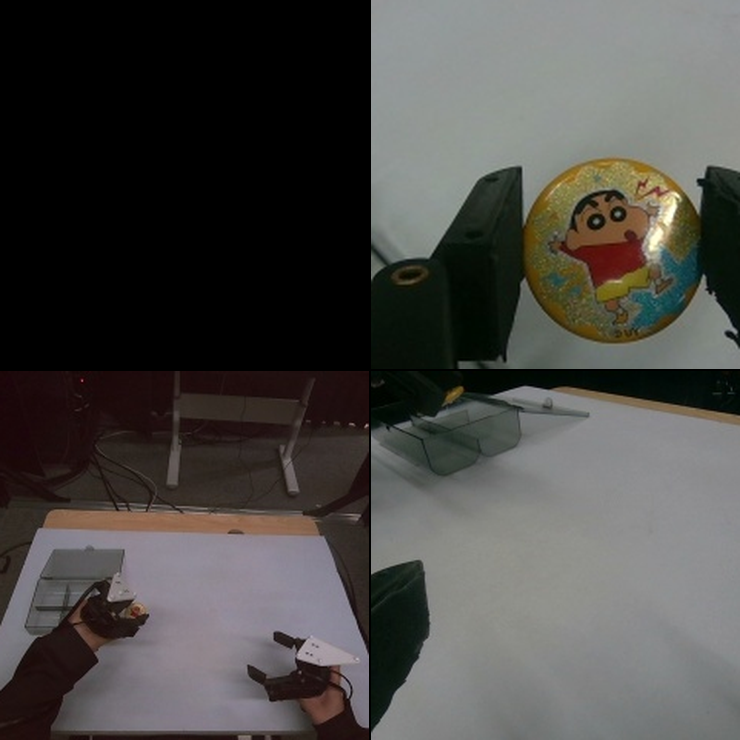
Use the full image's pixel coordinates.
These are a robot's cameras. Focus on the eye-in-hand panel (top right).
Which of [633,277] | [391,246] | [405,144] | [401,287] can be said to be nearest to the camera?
[401,287]

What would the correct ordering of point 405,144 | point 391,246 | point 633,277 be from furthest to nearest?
point 405,144
point 391,246
point 633,277

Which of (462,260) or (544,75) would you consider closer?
(462,260)

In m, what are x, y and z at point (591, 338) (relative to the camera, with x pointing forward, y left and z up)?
(0.086, -0.007, -0.031)

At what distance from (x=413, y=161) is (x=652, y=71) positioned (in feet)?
0.451

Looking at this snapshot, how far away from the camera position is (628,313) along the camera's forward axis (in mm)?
85

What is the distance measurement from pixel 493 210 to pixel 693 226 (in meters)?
0.043

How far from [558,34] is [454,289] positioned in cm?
21.1

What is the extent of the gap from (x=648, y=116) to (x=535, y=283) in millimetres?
151

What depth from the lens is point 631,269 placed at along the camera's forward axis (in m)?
0.087

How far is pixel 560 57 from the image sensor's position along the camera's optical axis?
9.64 inches

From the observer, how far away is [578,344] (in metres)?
0.176

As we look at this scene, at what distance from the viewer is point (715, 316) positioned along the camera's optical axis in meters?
0.174

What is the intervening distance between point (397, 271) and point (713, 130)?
183mm

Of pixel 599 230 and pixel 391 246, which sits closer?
pixel 599 230

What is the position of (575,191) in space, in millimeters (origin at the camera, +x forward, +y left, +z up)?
(94, -5, -2)

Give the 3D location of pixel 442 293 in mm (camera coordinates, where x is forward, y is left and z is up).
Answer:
(64, 17, -16)

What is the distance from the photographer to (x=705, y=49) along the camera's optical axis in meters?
0.236

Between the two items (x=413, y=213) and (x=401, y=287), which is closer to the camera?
(x=401, y=287)

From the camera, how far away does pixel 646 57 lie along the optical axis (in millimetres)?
238

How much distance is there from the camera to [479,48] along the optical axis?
25.5cm

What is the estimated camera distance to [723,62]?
0.758 feet

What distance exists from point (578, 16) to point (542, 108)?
70 mm
